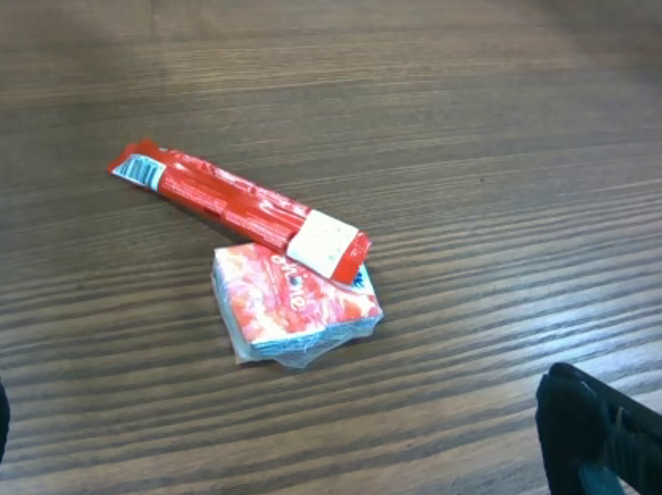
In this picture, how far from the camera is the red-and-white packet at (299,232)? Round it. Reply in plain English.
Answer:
About 25 centimetres.
